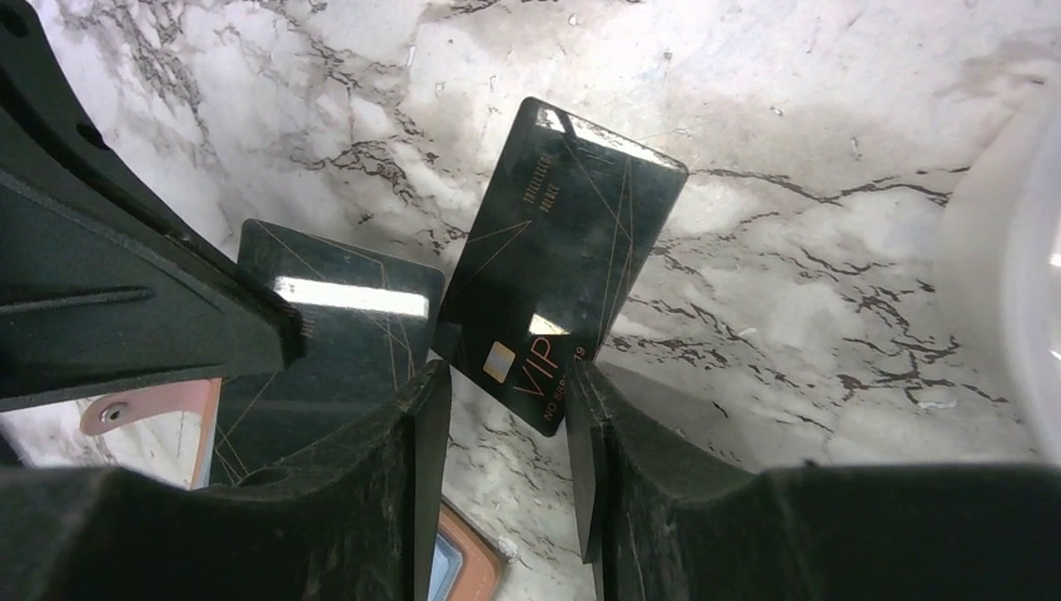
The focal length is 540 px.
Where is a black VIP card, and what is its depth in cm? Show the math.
Position in the image: (583, 188)
Edges: (487, 391), (608, 132)
Size in the image = sqrt((608 - 487)^2 + (391 - 132)^2) = 286 px
Actual size ≈ 8.4 cm
Depth = focal length * actual size / size in the image = 540 * 8.4 / 286 = 15.9 cm
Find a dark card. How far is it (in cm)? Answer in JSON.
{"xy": [363, 294], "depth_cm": 14.3}
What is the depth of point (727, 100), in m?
0.128
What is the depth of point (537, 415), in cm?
16.1
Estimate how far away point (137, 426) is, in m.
0.296
